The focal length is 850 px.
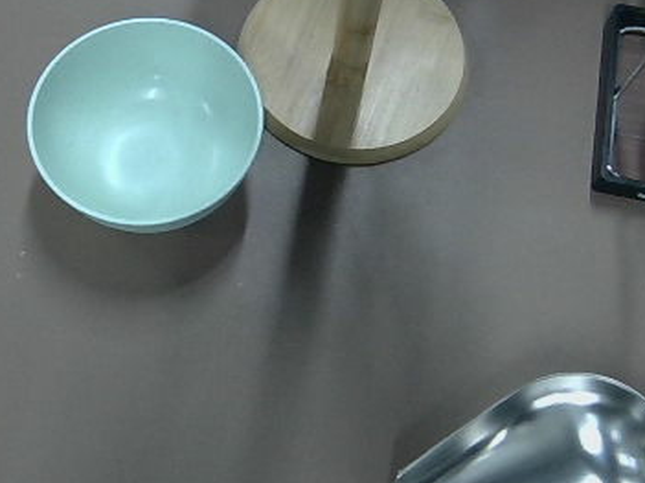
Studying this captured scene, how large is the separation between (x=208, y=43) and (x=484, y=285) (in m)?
0.218

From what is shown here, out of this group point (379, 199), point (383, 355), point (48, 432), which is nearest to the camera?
point (48, 432)

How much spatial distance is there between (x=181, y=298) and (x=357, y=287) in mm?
105

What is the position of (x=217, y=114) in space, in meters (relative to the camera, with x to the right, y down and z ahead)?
(-0.064, -0.078, 0.516)

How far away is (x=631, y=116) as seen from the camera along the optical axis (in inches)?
21.99

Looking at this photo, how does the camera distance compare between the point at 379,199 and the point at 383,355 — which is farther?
the point at 379,199

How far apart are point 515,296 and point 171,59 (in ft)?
0.825

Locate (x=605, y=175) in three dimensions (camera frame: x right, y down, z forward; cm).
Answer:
(17.2, -4.0, 53.7)

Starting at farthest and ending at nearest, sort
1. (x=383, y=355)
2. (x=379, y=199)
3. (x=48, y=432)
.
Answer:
(x=379, y=199)
(x=383, y=355)
(x=48, y=432)

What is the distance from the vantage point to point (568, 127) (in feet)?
1.834

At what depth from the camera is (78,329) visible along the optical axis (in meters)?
0.484

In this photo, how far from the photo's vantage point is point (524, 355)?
0.501 m

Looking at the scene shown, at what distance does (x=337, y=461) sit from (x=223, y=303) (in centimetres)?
11.1

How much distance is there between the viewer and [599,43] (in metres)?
0.585

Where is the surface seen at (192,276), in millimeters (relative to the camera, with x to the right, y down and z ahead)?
(-78, 21, 502)

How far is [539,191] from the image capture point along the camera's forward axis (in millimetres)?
540

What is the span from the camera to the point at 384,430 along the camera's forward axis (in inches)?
18.82

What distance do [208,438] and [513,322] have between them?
0.619 ft

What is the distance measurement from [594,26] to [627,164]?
10.7 centimetres

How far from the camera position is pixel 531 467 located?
0.445 m

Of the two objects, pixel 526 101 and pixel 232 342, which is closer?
pixel 232 342

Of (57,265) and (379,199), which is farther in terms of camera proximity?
(379,199)

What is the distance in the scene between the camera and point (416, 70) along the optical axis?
55.4cm
